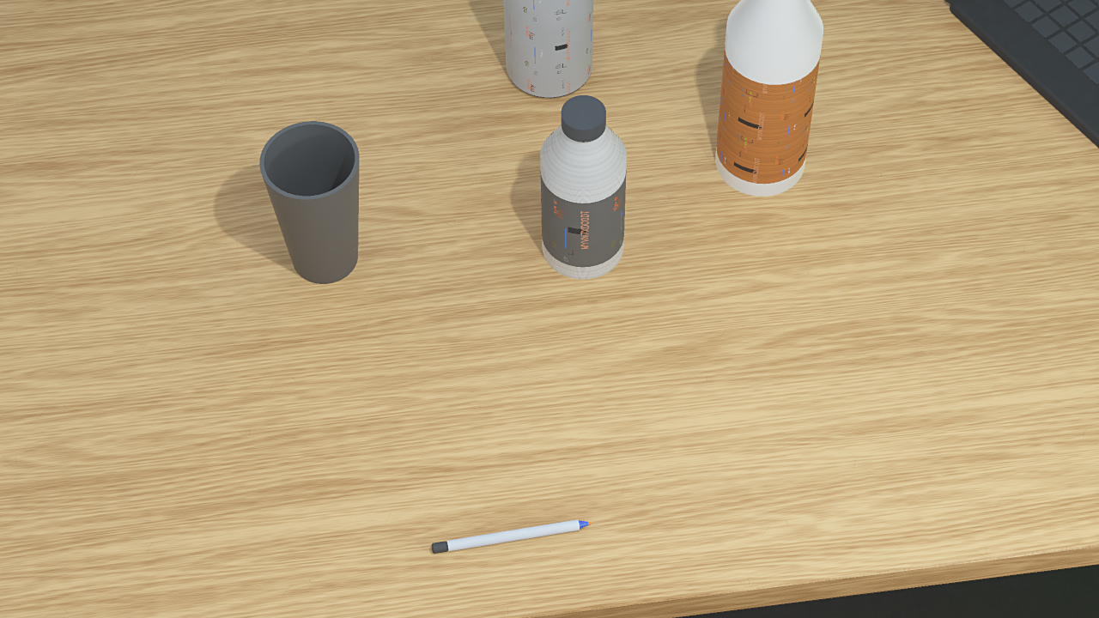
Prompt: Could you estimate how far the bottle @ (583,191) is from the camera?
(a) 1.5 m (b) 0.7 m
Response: (a)

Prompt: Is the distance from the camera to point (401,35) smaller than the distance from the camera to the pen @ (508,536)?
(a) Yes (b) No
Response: (b)

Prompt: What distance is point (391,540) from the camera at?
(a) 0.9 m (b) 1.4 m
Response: (b)

